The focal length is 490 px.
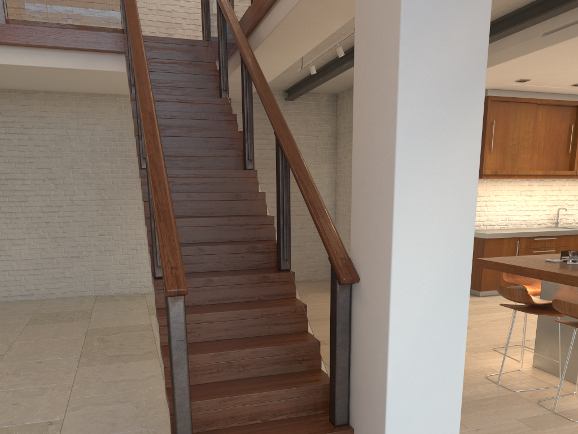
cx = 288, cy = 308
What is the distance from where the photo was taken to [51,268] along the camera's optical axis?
7.17 metres

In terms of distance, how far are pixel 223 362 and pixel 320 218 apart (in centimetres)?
104

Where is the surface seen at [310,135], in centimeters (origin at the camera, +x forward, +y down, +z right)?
(794, -280, 34)

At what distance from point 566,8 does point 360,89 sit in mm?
2768

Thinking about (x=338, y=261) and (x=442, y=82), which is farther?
(x=338, y=261)

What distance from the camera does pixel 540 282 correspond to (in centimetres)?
447

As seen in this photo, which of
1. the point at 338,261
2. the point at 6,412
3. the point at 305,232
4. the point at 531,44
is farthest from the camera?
the point at 531,44

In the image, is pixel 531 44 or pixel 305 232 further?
pixel 531 44

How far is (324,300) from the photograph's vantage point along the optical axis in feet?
9.64

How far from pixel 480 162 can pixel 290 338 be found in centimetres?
493

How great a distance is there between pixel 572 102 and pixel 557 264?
454 centimetres

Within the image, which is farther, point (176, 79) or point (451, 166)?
point (176, 79)

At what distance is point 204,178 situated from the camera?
4.19 m

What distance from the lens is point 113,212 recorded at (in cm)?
727

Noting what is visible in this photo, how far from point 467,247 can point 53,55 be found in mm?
5251

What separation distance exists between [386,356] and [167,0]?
677 cm

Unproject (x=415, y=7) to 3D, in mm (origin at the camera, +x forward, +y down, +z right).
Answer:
(2045, -1253, 527)

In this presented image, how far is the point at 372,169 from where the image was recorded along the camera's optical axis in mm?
2371

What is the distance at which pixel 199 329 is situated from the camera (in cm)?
318

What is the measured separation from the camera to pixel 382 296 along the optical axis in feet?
7.77

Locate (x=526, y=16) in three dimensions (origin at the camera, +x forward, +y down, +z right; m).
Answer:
(4.32, -2.57, 2.08)

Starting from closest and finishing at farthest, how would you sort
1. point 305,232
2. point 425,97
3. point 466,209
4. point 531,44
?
point 425,97
point 466,209
point 305,232
point 531,44

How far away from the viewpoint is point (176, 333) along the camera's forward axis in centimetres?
243
